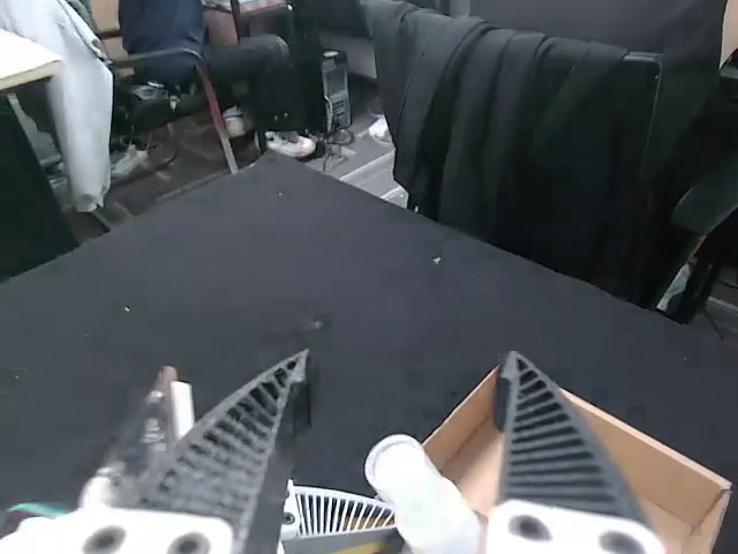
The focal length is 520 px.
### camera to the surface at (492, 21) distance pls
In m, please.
0.64 m

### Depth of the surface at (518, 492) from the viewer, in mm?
82 mm

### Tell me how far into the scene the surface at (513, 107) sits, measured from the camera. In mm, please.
581 mm

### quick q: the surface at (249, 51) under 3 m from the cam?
Yes

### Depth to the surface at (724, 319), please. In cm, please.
119 cm

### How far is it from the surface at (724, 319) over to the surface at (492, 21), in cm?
96 cm

